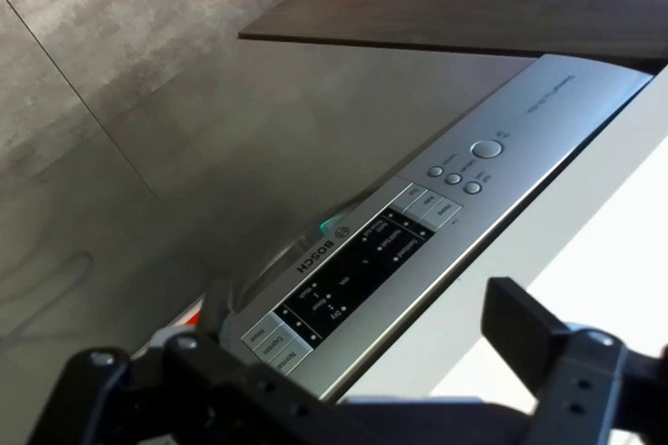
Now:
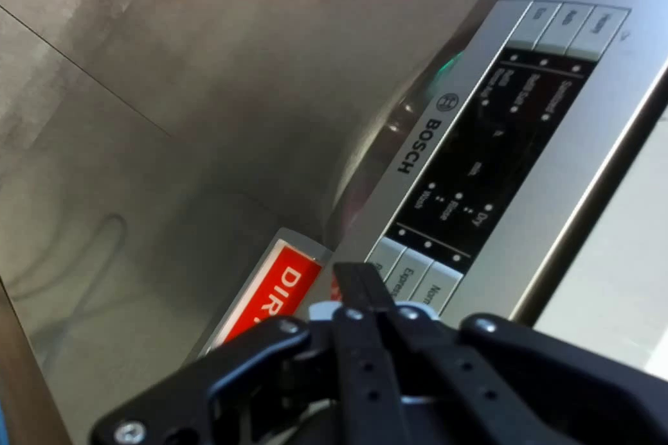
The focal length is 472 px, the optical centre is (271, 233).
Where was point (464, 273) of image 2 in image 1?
[314, 348]
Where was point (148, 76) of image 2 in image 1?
[152, 149]
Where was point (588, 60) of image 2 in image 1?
[430, 230]
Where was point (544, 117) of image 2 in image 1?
[395, 258]
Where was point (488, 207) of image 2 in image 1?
[343, 308]
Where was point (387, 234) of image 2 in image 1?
[275, 310]
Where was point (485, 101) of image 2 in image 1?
[364, 238]
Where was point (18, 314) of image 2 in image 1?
out of view
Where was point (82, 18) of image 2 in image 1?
[115, 87]
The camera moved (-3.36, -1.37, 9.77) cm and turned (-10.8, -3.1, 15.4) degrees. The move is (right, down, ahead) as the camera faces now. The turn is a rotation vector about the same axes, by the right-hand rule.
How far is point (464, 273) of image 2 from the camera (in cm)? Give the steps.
In image 1: (314, 348)
Lens distortion: small
Without the rotation = (314, 348) rotated by (10.8, 3.1, -15.4) degrees = (355, 240)
Disparity in x = 355 - 464 = -109 px
Pixels from centre = 355 - 271 = 84 px
Depth = (focal length × move right - pixels from centre × move ahead) / disparity = (472 × (-3.36) - 84 × 9.77) / (-109) = (-1585.92 - 820.68) / (-109) = -2406.6 / (-109) = 22.1 cm
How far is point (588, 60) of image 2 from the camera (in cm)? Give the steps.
In image 1: (430, 230)
Lens distortion: small
Without the rotation = (430, 230) rotated by (10.8, 3.1, -15.4) degrees = (445, 92)
Disparity in x = 445 - 588 = -143 px
Pixels from centre = 445 - 271 = 174 px
Depth = (focal length × move right - pixels from centre × move ahead) / disparity = (472 × (-3.36) - 174 × 9.77) / (-143) = (-1585.92 - 1699.98) / (-143) = -3285.9 / (-143) = 23.0 cm
